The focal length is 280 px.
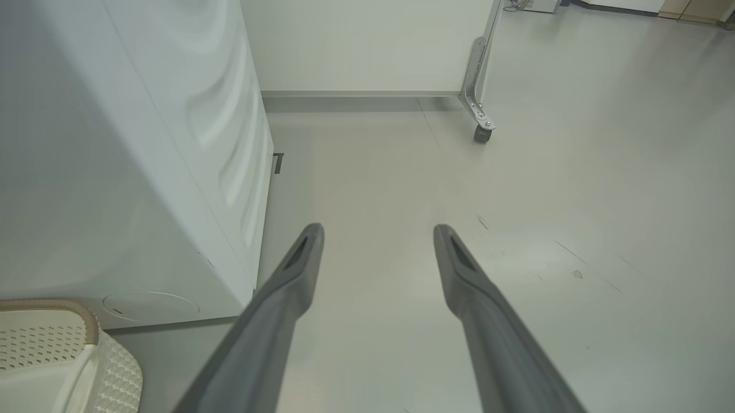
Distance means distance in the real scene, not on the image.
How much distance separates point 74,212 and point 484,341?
0.292m

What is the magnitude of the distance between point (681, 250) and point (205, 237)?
83.8cm

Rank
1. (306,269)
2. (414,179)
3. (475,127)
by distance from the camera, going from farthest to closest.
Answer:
(475,127), (414,179), (306,269)

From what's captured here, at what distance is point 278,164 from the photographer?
0.659m

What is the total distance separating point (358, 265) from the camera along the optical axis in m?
0.485

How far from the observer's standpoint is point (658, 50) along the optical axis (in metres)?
1.484

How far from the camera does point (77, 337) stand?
31.4cm

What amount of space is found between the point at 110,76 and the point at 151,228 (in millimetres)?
125

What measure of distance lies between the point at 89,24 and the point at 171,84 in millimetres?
88

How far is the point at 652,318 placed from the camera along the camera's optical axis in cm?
43.9

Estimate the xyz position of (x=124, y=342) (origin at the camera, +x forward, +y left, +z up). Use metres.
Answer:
(0.379, 0.337, -0.190)

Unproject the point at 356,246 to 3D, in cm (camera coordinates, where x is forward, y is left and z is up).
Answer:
(51.2, 1.7, -7.3)

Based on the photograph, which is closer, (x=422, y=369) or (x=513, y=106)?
(x=422, y=369)

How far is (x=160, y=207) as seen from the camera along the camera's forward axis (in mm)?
221

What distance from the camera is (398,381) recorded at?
36.5 centimetres

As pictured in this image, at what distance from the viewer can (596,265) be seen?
510mm

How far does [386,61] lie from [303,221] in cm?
47.9

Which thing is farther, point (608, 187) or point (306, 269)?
point (608, 187)

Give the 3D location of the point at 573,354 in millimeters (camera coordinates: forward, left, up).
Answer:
(401, -302, -216)

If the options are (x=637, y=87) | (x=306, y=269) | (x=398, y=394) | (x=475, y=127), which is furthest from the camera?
(x=637, y=87)

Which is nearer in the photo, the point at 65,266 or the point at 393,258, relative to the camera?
the point at 65,266

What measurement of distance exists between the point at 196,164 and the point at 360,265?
0.985 feet

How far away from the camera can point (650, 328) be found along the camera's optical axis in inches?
16.83
